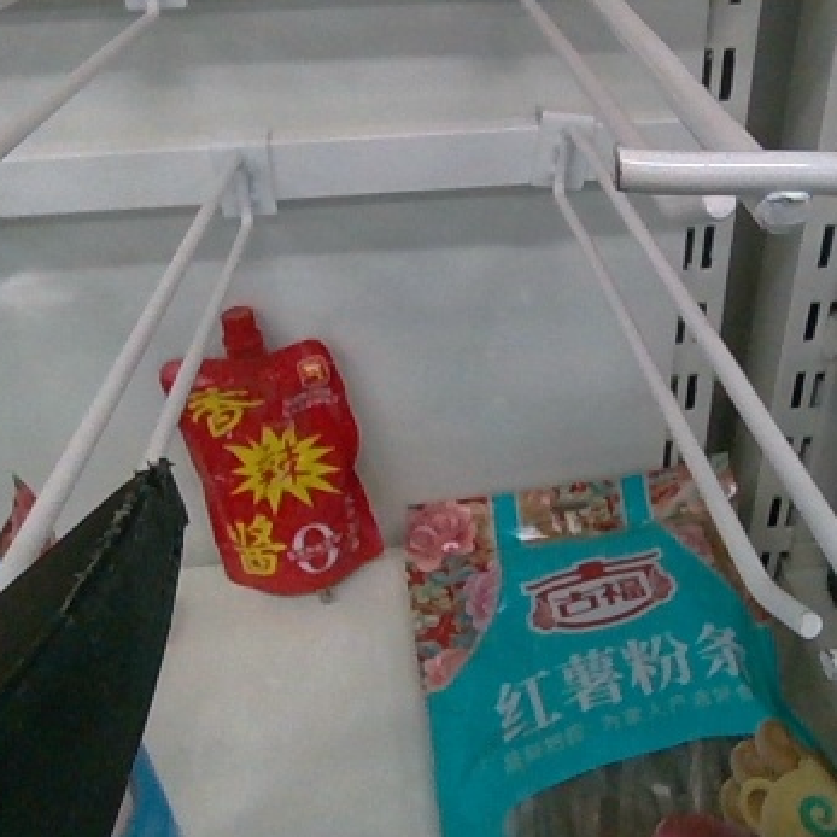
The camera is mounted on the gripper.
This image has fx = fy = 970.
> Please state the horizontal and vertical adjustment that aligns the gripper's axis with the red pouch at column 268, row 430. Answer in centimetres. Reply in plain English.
Aligning the claw with the red pouch at column 268, row 430 in gripper coordinates takes 13 cm to the left and 26 cm down.
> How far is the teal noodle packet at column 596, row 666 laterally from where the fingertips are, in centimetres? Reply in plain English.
Roughly 4 cm to the right for the teal noodle packet at column 596, row 666.
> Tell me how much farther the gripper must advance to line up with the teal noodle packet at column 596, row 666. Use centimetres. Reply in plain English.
Estimated 23 cm.
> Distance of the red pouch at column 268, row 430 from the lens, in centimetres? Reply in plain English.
53 cm.
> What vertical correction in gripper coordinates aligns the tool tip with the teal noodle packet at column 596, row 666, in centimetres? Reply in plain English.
In the gripper frame, the vertical correction needed to align with the teal noodle packet at column 596, row 666 is 32 cm down.
